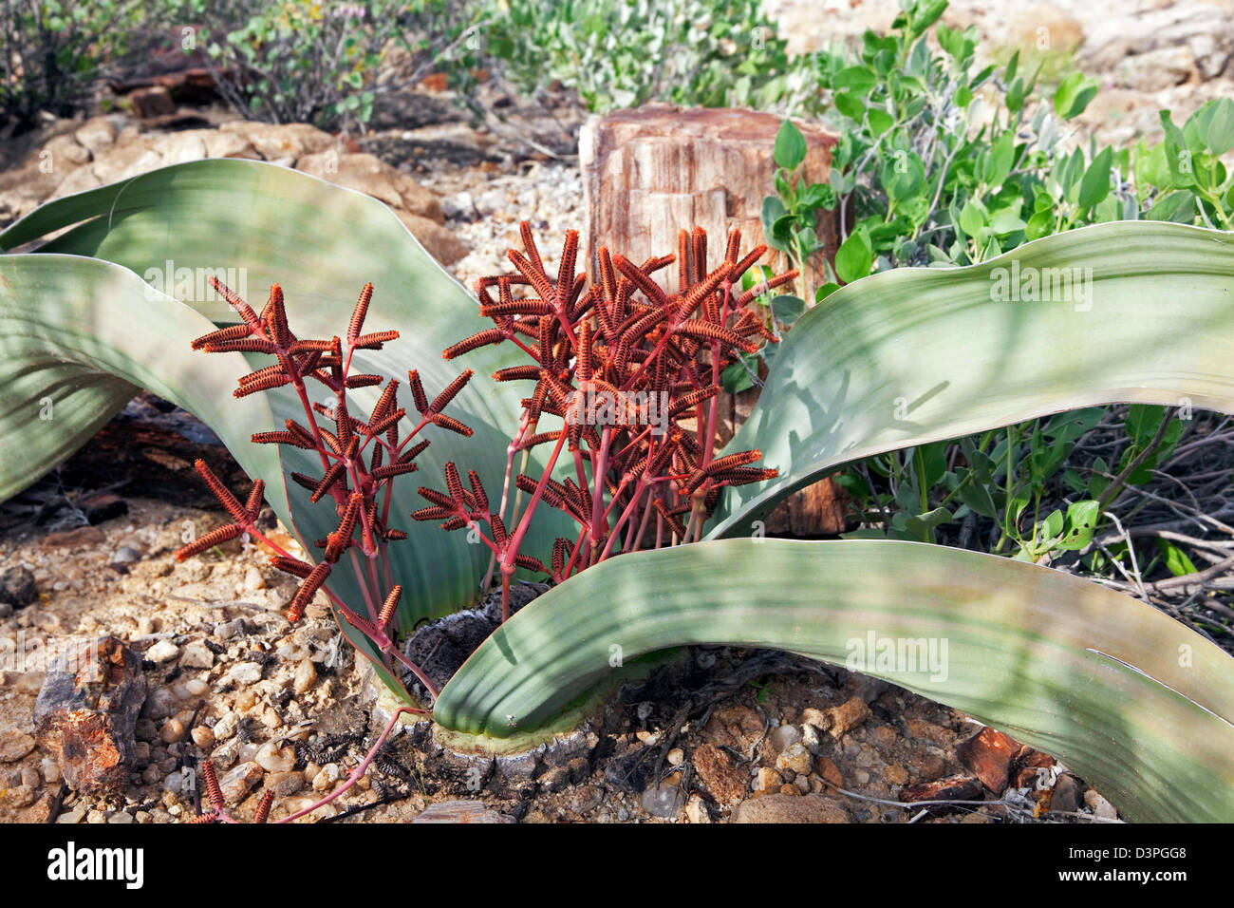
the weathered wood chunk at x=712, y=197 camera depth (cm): 104.3
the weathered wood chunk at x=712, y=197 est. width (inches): 7.9
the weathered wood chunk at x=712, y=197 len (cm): 36.4
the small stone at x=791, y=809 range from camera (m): 0.848
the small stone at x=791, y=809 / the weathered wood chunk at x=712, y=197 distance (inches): 18.4
